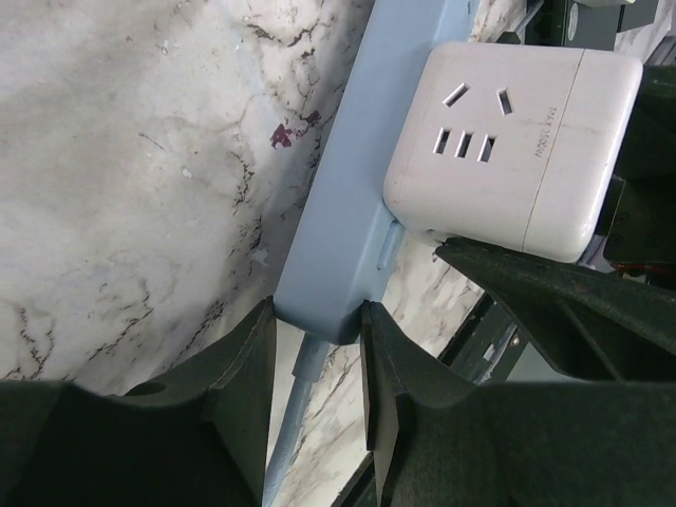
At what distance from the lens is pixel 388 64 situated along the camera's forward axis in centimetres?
13.3

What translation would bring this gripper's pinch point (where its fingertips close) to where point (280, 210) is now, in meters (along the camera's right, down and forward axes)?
(-0.017, -0.038, 0.015)

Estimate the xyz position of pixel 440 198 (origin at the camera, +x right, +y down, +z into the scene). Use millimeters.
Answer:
(28, -17, 117)

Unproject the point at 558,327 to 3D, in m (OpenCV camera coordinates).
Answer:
(0.079, 0.025, 0.150)

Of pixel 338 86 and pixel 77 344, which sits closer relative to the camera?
pixel 77 344

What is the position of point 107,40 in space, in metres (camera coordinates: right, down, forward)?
(-0.061, -0.057, 0.107)

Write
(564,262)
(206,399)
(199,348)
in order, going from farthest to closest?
1. (199,348)
2. (564,262)
3. (206,399)

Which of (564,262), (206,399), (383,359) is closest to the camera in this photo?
(206,399)

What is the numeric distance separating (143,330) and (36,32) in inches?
3.44

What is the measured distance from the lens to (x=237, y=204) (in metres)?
0.15

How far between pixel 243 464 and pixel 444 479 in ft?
0.19

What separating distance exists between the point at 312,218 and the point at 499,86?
2.64 inches

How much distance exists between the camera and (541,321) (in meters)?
0.15

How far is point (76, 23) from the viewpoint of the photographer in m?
0.10

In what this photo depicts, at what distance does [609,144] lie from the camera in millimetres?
101

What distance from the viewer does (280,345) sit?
0.608ft

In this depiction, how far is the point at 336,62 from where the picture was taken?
162mm

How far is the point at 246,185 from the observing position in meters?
0.15

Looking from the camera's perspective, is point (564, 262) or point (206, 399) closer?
point (206, 399)

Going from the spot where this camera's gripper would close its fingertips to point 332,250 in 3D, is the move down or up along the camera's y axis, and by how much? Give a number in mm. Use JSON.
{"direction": "up", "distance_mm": 21}

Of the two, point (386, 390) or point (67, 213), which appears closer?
point (386, 390)

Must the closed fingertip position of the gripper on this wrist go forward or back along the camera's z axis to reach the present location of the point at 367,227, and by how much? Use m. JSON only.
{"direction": "back", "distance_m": 0.019}

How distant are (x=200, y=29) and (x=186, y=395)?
0.11 metres

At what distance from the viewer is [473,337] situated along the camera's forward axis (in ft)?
1.14

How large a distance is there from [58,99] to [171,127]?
29mm

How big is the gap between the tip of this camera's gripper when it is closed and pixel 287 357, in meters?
0.05

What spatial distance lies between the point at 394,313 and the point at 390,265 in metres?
0.10
